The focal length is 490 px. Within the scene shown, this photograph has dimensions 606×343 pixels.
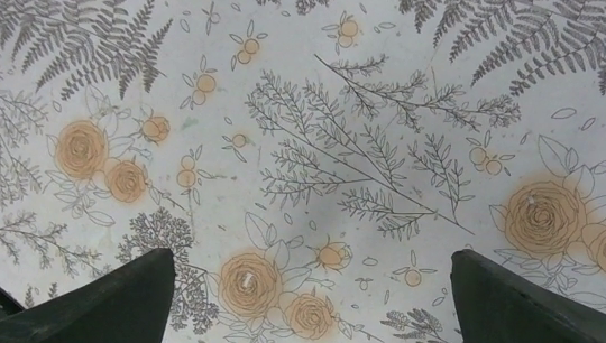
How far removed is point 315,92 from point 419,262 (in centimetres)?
11.7

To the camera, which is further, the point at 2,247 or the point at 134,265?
the point at 2,247

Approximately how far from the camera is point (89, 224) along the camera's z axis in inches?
12.76

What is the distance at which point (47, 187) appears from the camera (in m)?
0.33

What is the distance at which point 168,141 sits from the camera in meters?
0.32

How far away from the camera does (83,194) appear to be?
1.072 feet

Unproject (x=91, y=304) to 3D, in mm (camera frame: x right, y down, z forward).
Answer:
(-42, 27, 96)

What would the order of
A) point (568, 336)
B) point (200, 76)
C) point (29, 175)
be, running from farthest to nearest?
point (29, 175) → point (200, 76) → point (568, 336)

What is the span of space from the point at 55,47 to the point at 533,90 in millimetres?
308

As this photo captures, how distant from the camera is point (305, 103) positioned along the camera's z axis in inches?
11.61

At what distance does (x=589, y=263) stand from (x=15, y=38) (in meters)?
0.39

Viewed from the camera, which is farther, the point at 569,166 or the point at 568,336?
the point at 569,166

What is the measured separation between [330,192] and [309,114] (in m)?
0.05

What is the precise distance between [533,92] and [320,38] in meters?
0.12

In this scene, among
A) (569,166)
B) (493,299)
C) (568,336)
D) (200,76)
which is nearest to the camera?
(568,336)

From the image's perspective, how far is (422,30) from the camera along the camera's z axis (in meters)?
0.28

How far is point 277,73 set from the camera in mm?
301

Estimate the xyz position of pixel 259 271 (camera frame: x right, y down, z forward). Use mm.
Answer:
(-26, 61, 293)

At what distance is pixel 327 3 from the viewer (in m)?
0.30

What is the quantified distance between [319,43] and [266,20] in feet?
0.12

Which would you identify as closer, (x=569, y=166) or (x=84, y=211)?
(x=569, y=166)

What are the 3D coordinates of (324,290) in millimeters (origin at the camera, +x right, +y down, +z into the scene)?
(13, 71, 283)

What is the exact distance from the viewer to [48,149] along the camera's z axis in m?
0.34
